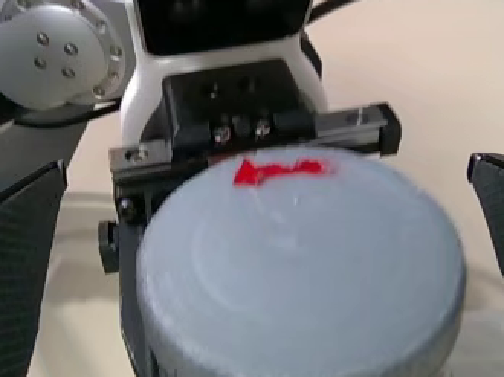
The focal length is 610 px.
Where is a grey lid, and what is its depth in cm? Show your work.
Pixel: (301, 293)
Edges: (138, 287), (463, 287)
Size in the image = 463 - 138 = 325 px
Physical size ≈ 4.1 cm
Distance from the camera = focal length · physical size / size in the image = 610 · 4.1 / 325 = 7.7 cm
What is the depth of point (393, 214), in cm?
8.3
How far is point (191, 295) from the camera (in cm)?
7.5
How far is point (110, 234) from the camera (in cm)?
15.9
